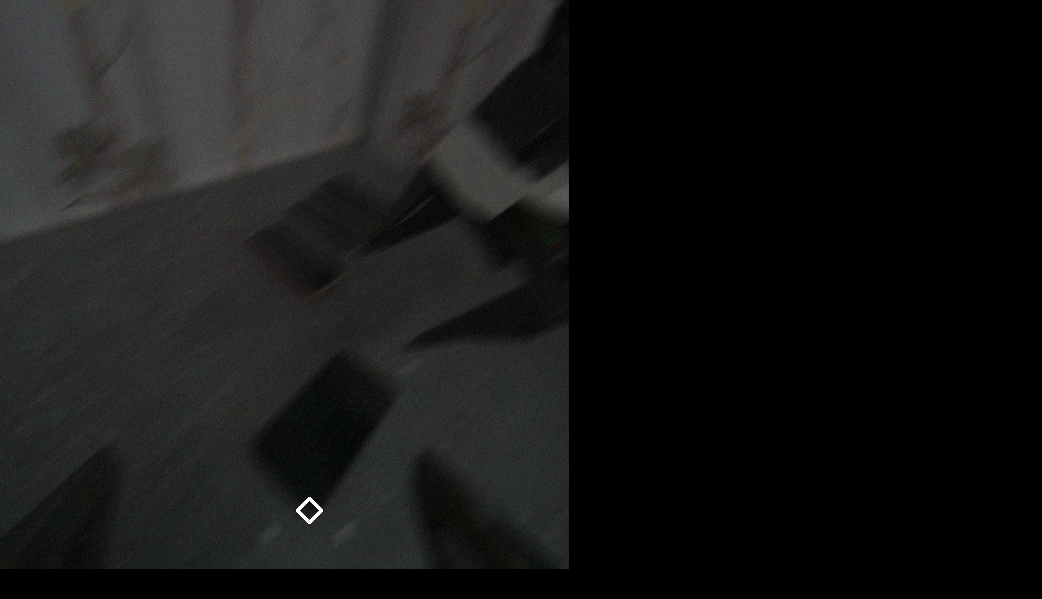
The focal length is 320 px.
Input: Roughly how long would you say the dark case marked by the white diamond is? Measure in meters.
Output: 0.147 m
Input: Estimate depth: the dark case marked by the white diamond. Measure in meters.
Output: 0.262 m
